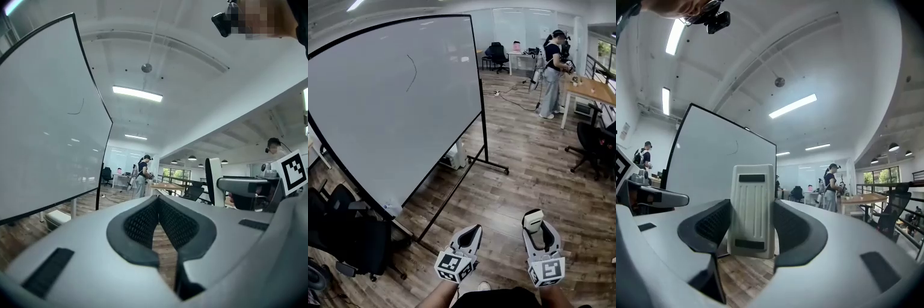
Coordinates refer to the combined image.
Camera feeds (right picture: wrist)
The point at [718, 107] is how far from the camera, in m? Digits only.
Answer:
2.528
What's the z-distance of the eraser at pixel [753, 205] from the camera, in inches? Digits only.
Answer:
3.6
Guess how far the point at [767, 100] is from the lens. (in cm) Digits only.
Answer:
269.4
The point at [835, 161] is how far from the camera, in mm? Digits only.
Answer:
4593
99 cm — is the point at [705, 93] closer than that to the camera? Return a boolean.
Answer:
False
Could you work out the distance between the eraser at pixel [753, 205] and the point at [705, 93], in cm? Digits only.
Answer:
317.6
